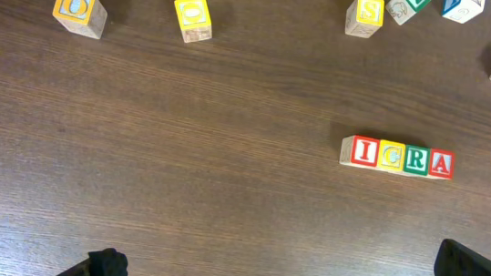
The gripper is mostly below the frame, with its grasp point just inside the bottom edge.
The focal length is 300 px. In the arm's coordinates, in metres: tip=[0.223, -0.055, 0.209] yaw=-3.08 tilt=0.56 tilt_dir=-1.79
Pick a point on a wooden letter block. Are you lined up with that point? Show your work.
Wooden letter block: pixel (365, 11)
Going straight down, the gripper lands at: (234, 206)
Error right in the image ≈ 0.135 m
Error up in the image ≈ 0.210 m
Image right, in the arm's axes = (cos(yaw), sin(yaw)) = (cos(-3.08), sin(-3.08)) = (-0.998, -0.062)
Image up, in the arm's axes = (-sin(yaw), cos(yaw)) = (0.062, -0.998)
Move = error right · image right + error up · image up = 0.135 · (-0.998, -0.062) + 0.210 · (0.062, -0.998) = (-0.122, -0.218) m
Goal = tip + move = (0.223, -0.055) + (-0.122, -0.218) = (0.101, -0.273) m
Length of the move = √((-0.122)² + (-0.218)²) = 0.250 m
Lined up (within 0.02 m)? 0.250 ≥ 0.02, so no
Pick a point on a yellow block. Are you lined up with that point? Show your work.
Yellow block: pixel (392, 149)
Going straight down, the gripper lands at: (234, 206)
Error right in the image ≈ 0.165 m
Error up in the image ≈ 0.061 m
Image right, in the arm's axes = (cos(yaw), sin(yaw)) = (cos(-3.08), sin(-3.08)) = (-0.998, -0.062)
Image up, in the arm's axes = (-sin(yaw), cos(yaw)) = (0.062, -0.998)
Move = error right · image right + error up · image up = 0.165 · (-0.998, -0.062) + 0.061 · (0.062, -0.998) = (-0.161, -0.071) m
Goal = tip + move = (0.223, -0.055) + (-0.161, -0.071) = (0.062, -0.126) m
Length of the move = √((-0.161)² + (-0.071)²) = 0.176 m
Lined up (within 0.02 m)? 0.176 ≥ 0.02, so no
